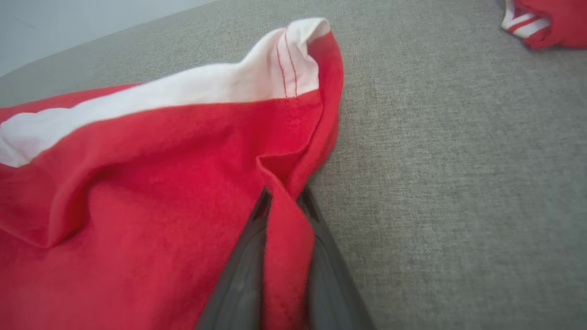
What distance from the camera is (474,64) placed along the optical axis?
0.113m

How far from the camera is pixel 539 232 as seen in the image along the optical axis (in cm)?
7.5

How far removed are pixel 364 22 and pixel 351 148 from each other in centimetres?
10.3

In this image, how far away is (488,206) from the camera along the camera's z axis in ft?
0.268

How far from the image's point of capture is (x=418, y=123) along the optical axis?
10.2cm

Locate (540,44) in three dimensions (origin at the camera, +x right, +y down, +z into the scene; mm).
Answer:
(126, -70, 107)

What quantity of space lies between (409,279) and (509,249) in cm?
3.6

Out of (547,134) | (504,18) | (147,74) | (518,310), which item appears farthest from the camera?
(147,74)

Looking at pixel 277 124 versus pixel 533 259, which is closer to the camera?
pixel 533 259

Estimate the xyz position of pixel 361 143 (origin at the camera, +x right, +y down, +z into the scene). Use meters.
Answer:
(0.030, -0.018, 0.102)

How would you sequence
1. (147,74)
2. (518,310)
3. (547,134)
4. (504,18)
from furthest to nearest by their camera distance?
(147,74)
(504,18)
(547,134)
(518,310)

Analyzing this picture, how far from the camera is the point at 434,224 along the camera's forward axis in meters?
0.082

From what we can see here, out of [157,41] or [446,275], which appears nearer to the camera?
[446,275]

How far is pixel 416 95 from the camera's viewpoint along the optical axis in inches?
4.33

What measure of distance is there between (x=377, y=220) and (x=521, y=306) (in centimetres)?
5.1

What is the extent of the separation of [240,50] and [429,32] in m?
0.118

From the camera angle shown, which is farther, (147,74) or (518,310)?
(147,74)

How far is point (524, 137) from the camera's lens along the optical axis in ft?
0.299

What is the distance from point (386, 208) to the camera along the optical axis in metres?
0.087

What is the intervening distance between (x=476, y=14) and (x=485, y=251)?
0.483 ft

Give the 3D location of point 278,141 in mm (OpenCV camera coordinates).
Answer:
(-8, -20, 108)

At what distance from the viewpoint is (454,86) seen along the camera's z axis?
0.109 metres

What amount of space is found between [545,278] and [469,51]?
115 millimetres
